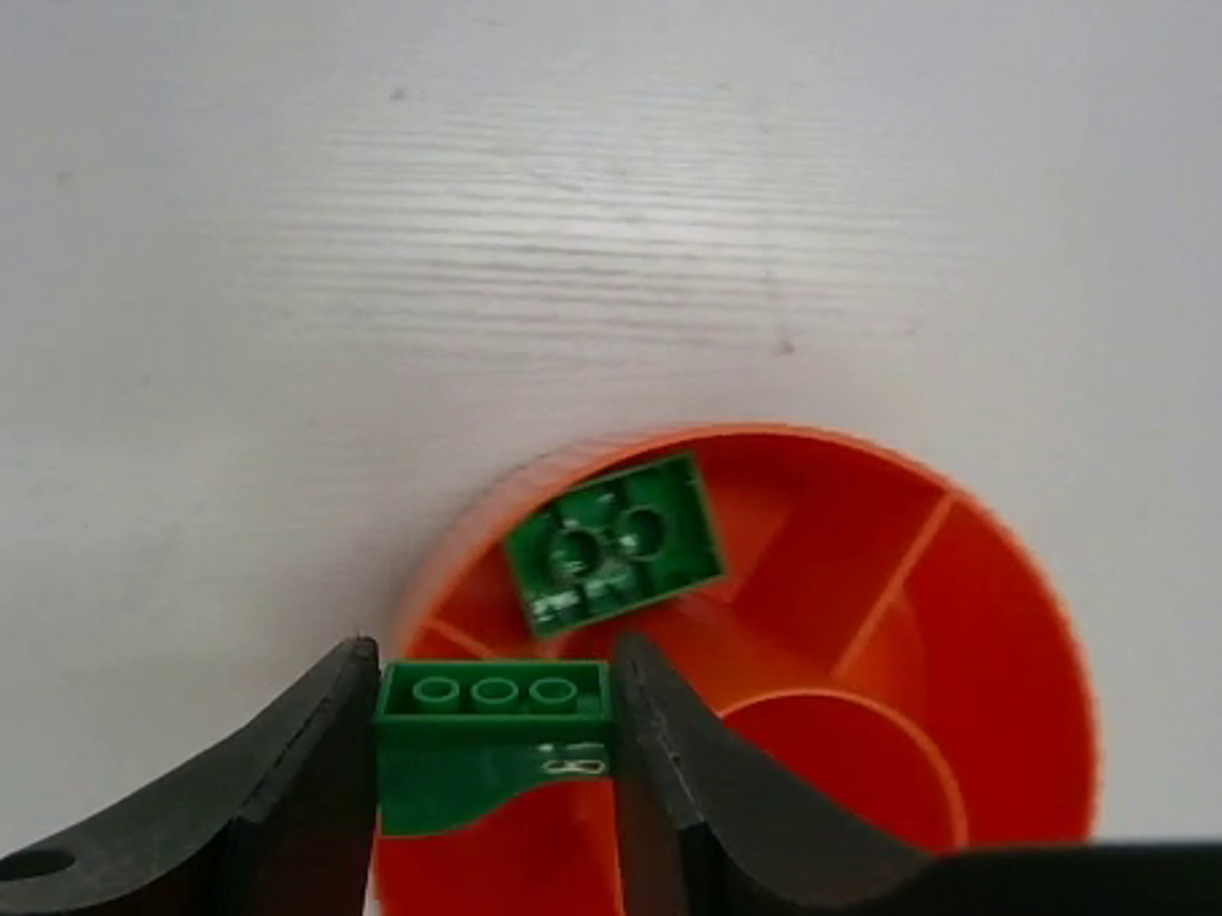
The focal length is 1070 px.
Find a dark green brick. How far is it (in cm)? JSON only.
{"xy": [490, 726], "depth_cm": 13.3}
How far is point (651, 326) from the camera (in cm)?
28.9
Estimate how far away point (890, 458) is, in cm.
20.3
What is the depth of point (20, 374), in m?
0.270
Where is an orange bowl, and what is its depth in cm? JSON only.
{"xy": [1013, 672], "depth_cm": 22.4}
